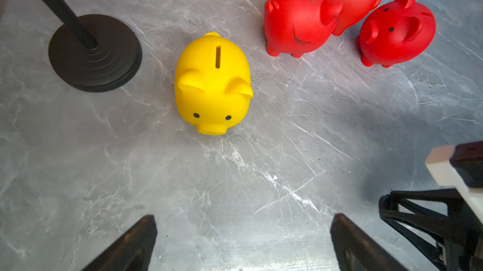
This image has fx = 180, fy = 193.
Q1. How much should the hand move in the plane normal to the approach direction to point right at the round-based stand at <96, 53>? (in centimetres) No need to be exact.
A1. Left by 21 cm; up by 5 cm.

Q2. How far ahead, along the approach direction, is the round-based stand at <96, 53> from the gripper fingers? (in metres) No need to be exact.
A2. Approximately 0.20 m.

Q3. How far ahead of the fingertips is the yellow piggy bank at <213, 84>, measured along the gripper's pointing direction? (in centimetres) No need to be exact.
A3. Approximately 13 cm.

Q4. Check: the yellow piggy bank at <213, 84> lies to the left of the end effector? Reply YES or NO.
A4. YES.

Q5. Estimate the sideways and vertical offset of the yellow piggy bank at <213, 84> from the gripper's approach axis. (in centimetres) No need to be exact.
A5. Left by 3 cm; up by 3 cm.

